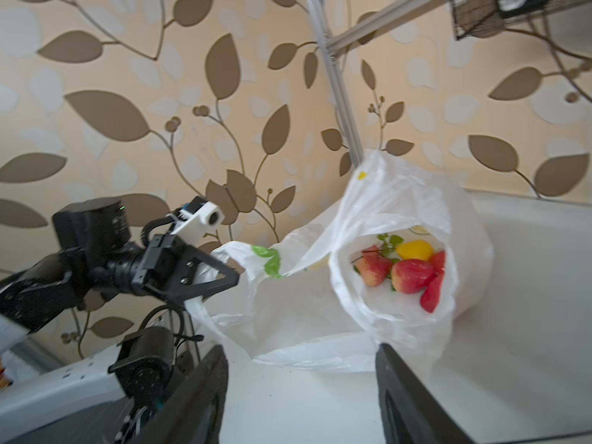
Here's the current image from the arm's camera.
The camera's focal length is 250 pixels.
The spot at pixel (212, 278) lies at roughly 33.1 centimetres from the camera.
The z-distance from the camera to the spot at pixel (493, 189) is 59.5 centimetres.
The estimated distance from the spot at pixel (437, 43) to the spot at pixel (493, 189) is 34.6 centimetres.
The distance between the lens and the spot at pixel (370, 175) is 23.1 centimetres.
